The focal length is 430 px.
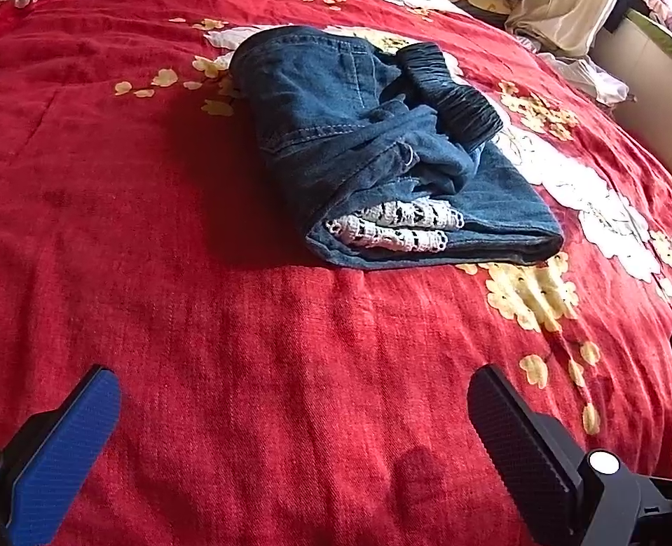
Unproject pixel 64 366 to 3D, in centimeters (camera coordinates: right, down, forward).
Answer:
(-10.4, 3.8, 14.1)

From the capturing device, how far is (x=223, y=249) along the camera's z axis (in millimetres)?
197

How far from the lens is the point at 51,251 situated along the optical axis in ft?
0.555

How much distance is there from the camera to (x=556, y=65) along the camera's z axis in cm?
129.0

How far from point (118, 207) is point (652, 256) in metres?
0.421

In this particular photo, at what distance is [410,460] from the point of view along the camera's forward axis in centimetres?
16.1

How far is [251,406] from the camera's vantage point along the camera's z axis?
0.157 m

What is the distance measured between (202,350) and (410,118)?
15.7 cm

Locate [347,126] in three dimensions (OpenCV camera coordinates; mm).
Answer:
(7, -75, 214)

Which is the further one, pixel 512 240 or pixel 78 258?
pixel 512 240

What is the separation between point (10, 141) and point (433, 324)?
0.912 ft

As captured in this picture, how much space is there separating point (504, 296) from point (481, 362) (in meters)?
0.048

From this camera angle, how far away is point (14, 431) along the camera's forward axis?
0.120 metres

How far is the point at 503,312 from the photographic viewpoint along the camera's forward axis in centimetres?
22.0

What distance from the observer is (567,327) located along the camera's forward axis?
0.740 ft

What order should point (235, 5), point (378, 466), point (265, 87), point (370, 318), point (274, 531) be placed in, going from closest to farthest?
point (274, 531) < point (378, 466) < point (370, 318) < point (265, 87) < point (235, 5)

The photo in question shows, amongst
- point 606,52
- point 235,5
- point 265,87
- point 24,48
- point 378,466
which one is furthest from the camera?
point 606,52

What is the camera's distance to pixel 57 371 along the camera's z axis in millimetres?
139

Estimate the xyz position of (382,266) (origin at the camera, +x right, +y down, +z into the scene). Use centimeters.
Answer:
(2.3, -0.3, 21.3)

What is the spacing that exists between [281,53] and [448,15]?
594 millimetres

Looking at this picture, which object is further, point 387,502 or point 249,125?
point 249,125

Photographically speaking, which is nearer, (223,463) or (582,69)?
(223,463)

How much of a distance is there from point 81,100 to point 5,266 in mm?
158
